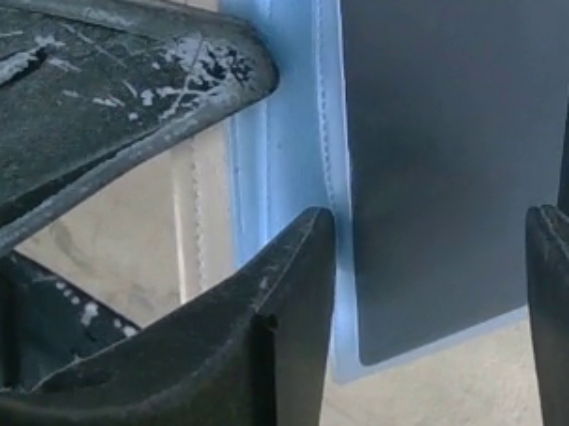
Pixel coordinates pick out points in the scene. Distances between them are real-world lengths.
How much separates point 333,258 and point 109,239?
0.171m

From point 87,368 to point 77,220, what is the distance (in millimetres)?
226

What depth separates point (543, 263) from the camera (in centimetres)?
11.6

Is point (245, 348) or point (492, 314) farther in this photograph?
point (492, 314)

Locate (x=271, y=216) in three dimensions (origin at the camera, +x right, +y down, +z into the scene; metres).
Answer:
(-0.002, 0.001, 0.152)

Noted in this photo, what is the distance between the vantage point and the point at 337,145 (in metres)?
0.137

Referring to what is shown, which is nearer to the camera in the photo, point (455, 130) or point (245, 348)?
point (245, 348)

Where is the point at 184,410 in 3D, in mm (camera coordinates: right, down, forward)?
(-7, 14, 64)

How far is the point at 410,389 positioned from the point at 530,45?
0.121m

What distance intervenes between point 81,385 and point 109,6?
0.067 meters

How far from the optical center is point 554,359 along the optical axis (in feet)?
0.344

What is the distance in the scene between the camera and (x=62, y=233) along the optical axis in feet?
1.026

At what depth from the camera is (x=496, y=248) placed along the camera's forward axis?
6.44 inches

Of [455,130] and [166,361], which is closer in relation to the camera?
[166,361]

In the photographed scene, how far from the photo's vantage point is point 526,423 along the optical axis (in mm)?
214

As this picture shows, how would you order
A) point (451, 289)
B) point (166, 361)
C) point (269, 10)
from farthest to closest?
point (451, 289) > point (269, 10) > point (166, 361)

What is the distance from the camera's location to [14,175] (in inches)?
5.51

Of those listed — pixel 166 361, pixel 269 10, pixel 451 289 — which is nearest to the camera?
pixel 166 361

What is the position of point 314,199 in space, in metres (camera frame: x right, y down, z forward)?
(0.006, -0.002, 0.149)

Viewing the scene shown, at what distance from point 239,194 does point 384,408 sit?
0.118 m

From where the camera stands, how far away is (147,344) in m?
0.090

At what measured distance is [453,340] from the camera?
170 mm
